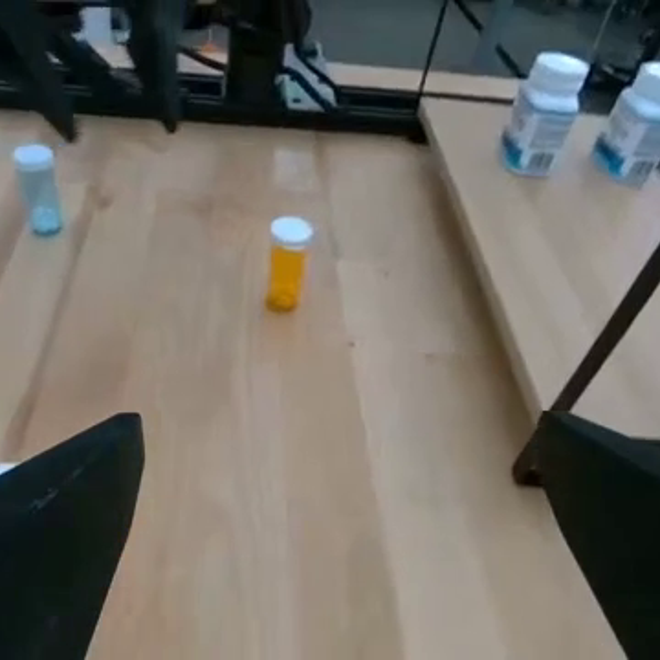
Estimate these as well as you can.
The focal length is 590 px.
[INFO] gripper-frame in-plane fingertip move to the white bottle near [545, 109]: right by 18.7 centimetres, then up by 5.8 centimetres
